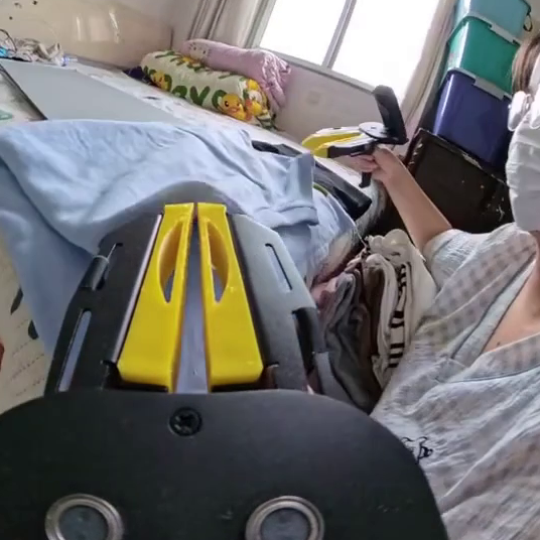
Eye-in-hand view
**Question:** Which object lies further away from the lens, the surface at (200, 152) or the surface at (152, 43)?
**Answer:** Between the surface at (152, 43) and the surface at (200, 152), the one that lies farther from the camera is the surface at (152, 43).

**Question:** The surface at (32, 160) is how far from the camera? Roughly is fine.
**Answer:** From the lens, the surface at (32, 160) is about 0.2 m away.

**Question:** Please determine how far apart the surface at (346, 320) and the surface at (298, 105) are. Roughly is fine.
**Answer:** The straight-line distance between the surface at (346, 320) and the surface at (298, 105) is 2.5 m.

**Question:** Okay, how far behind the surface at (346, 320) does the surface at (189, 97) sit? Roughly is fine.
**Answer:** How much farther the surface at (189, 97) is than the surface at (346, 320) from the camera: 1.3 m.

**Question:** Are the camera and the surface at (298, 105) separated by more than 2 m?
**Answer:** Yes.

**Question:** What's the depth to the surface at (345, 61)? Roughly is fine.
**Answer:** The photo places the surface at (345, 61) at a depth of 2.4 m.

**Question:** In the actual world, the surface at (200, 152) is how far from the surface at (345, 61)? Roughly is fine.
**Answer:** Measured in 3D, the distance from the surface at (200, 152) to the surface at (345, 61) is 2.8 m.

